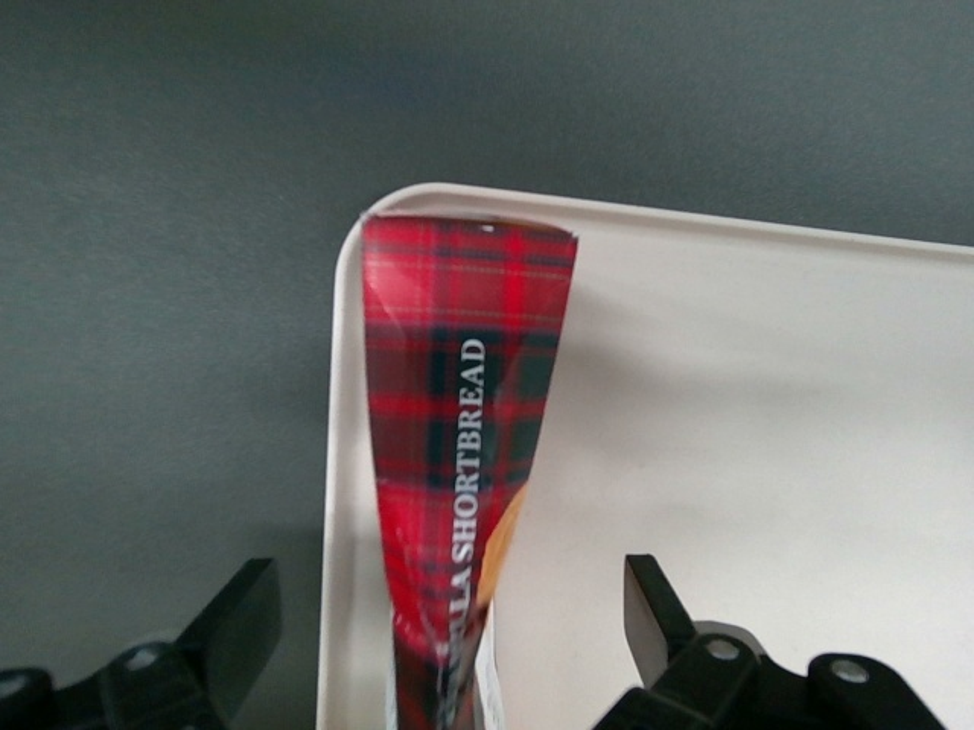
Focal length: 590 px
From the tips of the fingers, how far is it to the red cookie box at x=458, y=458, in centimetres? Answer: 6.8
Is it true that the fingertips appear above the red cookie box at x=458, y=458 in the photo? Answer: no
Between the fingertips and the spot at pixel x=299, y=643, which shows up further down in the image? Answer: the spot at pixel x=299, y=643
